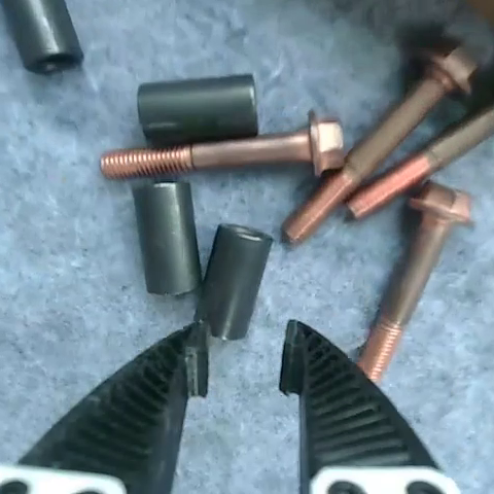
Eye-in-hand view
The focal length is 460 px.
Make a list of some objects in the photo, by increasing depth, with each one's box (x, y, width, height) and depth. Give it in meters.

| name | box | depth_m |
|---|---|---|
| copper hex bolt | [283, 41, 194, 202] | 0.128 |
| black metal cylinder | [0, 0, 83, 74] | 0.131 |
| copper hex bolt | [101, 111, 243, 68] | 0.131 |
| black metal cylinder | [137, 74, 121, 71] | 0.132 |
| copper hex bolt | [358, 182, 112, 200] | 0.134 |
| black metal cylinder | [196, 224, 77, 116] | 0.138 |
| black metal cylinder | [133, 182, 69, 113] | 0.140 |

